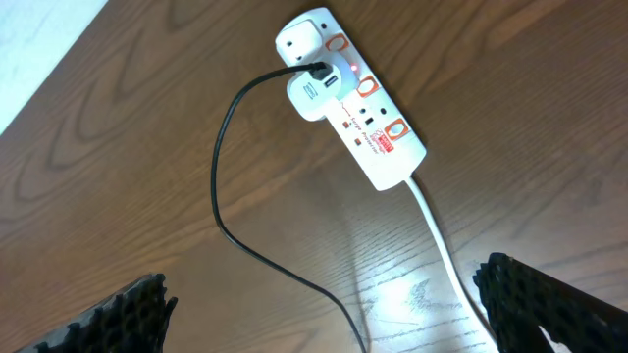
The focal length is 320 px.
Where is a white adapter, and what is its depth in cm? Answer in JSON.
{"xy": [339, 93], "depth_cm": 30.5}
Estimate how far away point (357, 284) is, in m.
0.395
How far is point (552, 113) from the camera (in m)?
0.305
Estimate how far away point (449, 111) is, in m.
0.332
